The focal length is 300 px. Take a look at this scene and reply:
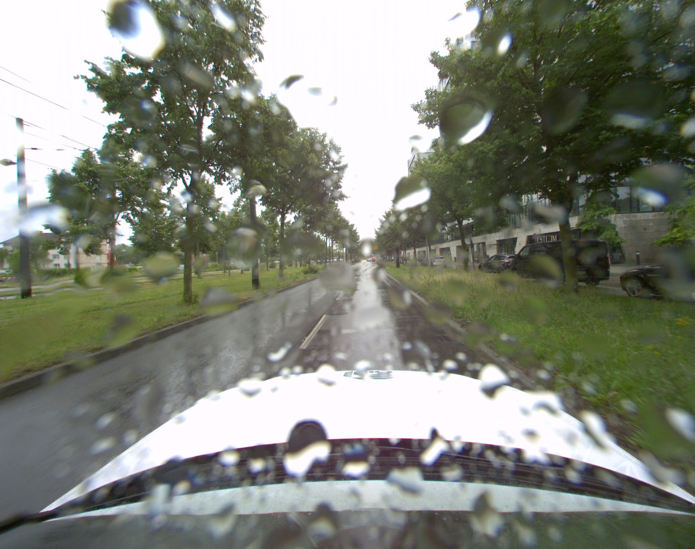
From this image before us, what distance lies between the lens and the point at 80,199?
1741 cm

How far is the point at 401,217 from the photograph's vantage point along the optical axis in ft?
97.3

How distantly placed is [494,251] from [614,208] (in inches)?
833

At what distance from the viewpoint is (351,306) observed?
30.8 feet

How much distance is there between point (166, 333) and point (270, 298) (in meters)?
5.61

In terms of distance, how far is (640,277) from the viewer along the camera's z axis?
27.2ft

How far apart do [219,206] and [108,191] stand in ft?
40.4

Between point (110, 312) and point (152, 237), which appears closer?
point (110, 312)

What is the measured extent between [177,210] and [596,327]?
111ft

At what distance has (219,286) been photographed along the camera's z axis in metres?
18.2

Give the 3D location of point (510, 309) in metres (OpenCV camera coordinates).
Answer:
(3.61, 0.77, 6.37)

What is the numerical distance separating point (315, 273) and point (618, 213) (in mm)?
28334

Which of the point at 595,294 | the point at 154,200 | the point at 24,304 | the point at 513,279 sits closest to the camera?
the point at 595,294

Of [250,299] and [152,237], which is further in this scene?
[152,237]

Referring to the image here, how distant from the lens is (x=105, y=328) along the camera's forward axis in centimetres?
680

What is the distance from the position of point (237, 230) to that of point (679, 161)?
39.3 meters

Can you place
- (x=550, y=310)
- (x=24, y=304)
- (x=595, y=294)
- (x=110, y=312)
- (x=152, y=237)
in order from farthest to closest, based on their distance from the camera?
(x=152, y=237), (x=24, y=304), (x=110, y=312), (x=595, y=294), (x=550, y=310)

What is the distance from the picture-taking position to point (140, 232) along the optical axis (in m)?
39.6

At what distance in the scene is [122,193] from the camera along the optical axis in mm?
19987

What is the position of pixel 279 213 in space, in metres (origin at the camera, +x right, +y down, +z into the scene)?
(-4.81, -4.40, 21.49)

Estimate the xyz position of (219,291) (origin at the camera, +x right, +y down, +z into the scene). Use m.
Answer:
(-6.06, 0.78, 14.58)

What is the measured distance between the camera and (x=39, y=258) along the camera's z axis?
2942 inches

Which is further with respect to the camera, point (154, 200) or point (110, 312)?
point (154, 200)
